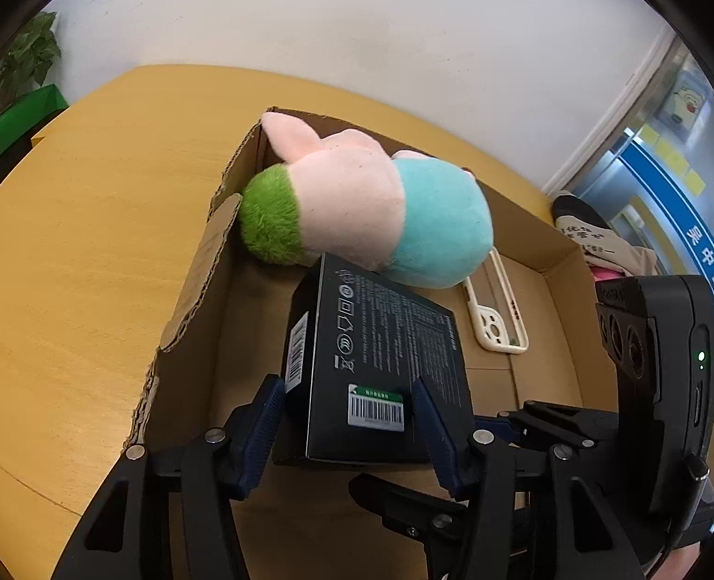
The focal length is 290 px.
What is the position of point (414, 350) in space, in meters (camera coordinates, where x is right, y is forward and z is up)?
(0.030, 0.143, -0.031)

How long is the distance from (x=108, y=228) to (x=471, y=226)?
28.3cm

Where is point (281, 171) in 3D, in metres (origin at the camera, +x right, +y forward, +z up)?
(-0.043, 0.152, 0.069)

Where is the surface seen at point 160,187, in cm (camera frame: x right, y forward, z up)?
(-18.3, 21.1, 10.0)

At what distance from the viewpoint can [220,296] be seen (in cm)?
14.6

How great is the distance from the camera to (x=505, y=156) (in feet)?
2.439

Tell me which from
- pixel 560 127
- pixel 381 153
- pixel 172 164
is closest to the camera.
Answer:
pixel 381 153

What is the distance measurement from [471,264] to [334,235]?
0.101 metres

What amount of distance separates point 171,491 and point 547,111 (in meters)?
1.010

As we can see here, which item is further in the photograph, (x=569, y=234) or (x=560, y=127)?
(x=560, y=127)

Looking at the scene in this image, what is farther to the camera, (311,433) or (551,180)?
(551,180)

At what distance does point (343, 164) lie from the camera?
0.156m

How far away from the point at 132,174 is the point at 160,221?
0.089 meters

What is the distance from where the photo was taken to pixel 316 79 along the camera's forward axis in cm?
54.7

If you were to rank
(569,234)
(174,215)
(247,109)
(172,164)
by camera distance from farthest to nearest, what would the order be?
(569,234) → (247,109) → (172,164) → (174,215)

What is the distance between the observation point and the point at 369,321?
13.7cm

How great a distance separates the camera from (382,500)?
0.287ft

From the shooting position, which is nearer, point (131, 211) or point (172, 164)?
point (131, 211)

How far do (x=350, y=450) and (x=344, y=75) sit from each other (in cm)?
73.4

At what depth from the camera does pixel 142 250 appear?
17.3 centimetres

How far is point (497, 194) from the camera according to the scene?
10.42 inches

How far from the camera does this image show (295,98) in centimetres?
43.6

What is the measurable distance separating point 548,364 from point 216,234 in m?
0.351
